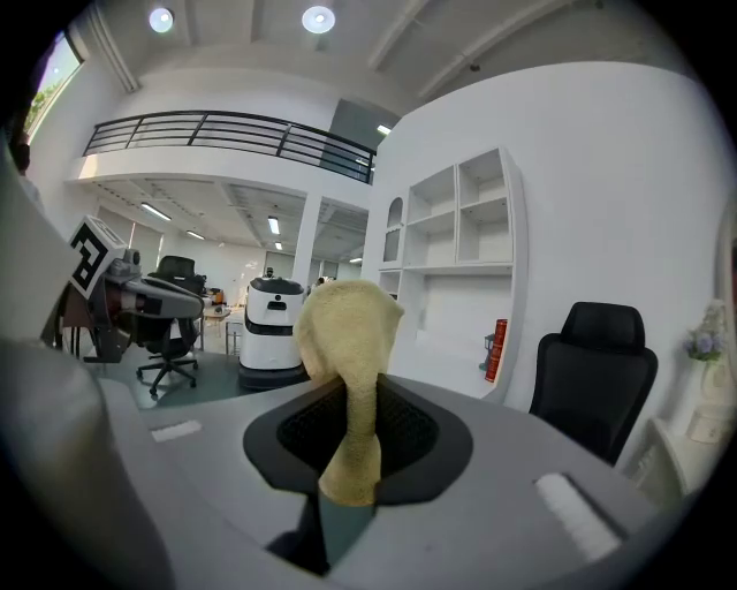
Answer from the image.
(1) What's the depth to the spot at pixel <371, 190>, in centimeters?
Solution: ~259.6 cm
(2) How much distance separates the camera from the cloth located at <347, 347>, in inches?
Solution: ~3.8 in
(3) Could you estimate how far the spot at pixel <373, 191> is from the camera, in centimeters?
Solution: ~240.1 cm
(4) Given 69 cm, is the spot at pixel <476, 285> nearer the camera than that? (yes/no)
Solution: no
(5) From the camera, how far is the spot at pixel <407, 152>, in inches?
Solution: ~65.5 in
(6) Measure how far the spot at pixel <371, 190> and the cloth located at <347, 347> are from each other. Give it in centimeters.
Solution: ~299.4 cm
